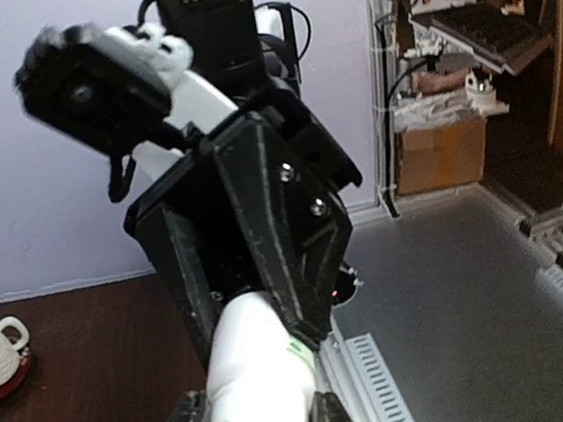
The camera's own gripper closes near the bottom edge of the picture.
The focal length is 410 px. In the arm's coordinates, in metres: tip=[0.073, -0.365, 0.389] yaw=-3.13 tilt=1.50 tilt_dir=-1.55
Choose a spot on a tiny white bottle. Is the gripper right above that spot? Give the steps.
Tiny white bottle: at (262, 386)
Where the gripper would land: (260, 413)
Gap right in the picture ≈ 0.002 m
Gap up in the picture ≈ 0.002 m
Picture right, in the arm's axes = (cos(yaw), sin(yaw)) = (cos(-3.13), sin(-3.13)) = (-1.000, -0.012)
Picture up, in the arm's axes = (-sin(yaw), cos(yaw)) = (0.012, -1.000)
Move = gap right * picture right + gap up * picture up = 0.002 * (-1.000, -0.012) + 0.002 * (0.012, -1.000) = (-0.002, -0.002) m
Target = tip + move = (0.073, -0.365) + (-0.002, -0.002) = (0.071, -0.367) m
Length of the move = sqrt((-0.002)^2 + (-0.002)^2) = 0.003 m
Lined up (within 0.02 m)? 0.003 < 0.02, so yes
